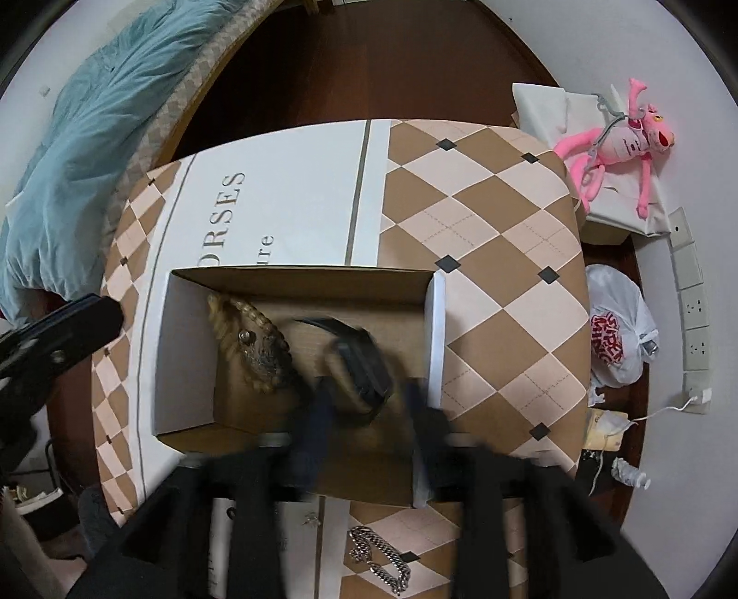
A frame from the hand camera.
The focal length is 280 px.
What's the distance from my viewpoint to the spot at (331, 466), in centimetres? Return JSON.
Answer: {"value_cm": 16.3}
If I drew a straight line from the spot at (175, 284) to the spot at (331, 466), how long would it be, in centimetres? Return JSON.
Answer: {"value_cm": 16.2}
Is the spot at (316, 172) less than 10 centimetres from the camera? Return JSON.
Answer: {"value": false}
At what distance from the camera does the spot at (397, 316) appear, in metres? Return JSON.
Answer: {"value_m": 0.201}
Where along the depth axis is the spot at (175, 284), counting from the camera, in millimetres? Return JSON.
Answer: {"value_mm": 165}
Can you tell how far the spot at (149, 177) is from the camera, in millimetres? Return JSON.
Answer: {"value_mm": 292}
